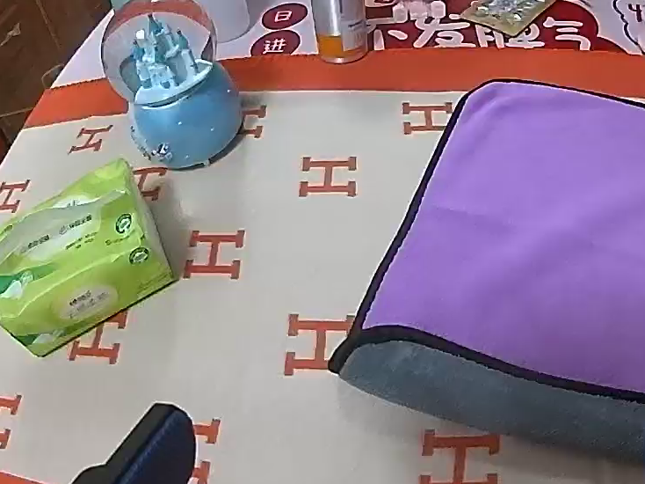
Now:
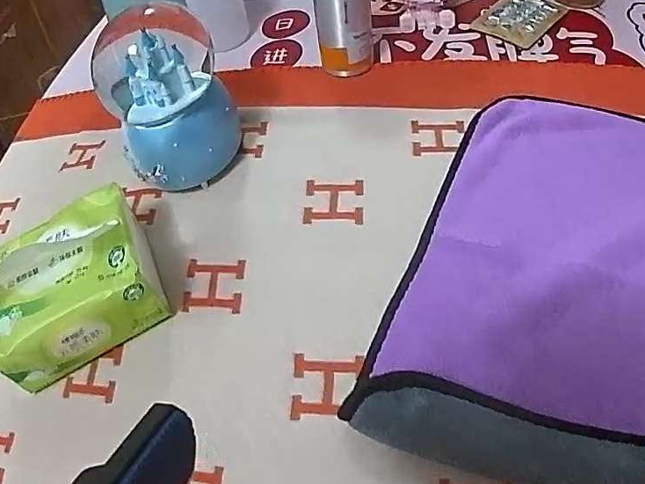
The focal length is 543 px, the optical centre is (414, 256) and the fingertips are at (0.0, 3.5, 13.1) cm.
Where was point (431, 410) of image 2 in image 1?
[417, 362]
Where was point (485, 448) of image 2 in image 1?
[469, 400]
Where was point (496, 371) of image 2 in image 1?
[480, 328]
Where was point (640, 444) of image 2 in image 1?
[618, 398]
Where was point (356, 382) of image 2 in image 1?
[346, 337]
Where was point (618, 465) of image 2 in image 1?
[598, 417]
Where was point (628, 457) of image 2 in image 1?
[608, 409]
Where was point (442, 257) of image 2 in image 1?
[430, 225]
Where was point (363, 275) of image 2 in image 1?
[354, 242]
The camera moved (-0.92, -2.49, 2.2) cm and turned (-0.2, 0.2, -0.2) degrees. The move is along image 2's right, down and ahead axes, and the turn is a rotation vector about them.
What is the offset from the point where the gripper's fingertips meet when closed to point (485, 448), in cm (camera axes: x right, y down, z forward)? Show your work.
Same point in image 1: (469, 400)
Lens distortion: too large to triangulate
Estimated depth: about 28.5 cm
Right of the camera: about 3.9 cm
Down from the camera: about 10.6 cm
Offset = (right, down, depth) - fingertips = (3.9, 10.6, 28.5) - (0.0, 3.5, 13.1) = (3.9, 7.1, 15.4) cm
Is that point where the fingertips would close? no
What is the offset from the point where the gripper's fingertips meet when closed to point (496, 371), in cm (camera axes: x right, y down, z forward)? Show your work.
Same point in image 1: (480, 328)
Lens distortion: small
Corrected for the turn = (480, 328) rotated by (0.2, -0.2, 0.2) degrees = (478, 326)
Disparity in y = 326 - 371 = -45 px
Pixels from centre = 326 - 256 = 70 px
Depth = (focal length * move down - pixels from centre * move ahead) / disparity = (543 * (-2.49) - 70 * 2.2) / (-45) = (-1352.07 - 154) / (-45) = -1506.07 / (-45) = 33.5 cm
Right of the camera: about 5.1 cm
Down from the camera: about 7.2 cm
Offset = (right, down, depth) - fingertips = (5.1, 7.2, 33.5) - (0.0, 3.5, 13.1) = (5.1, 3.7, 20.4) cm
Is that point where the fingertips would close? no
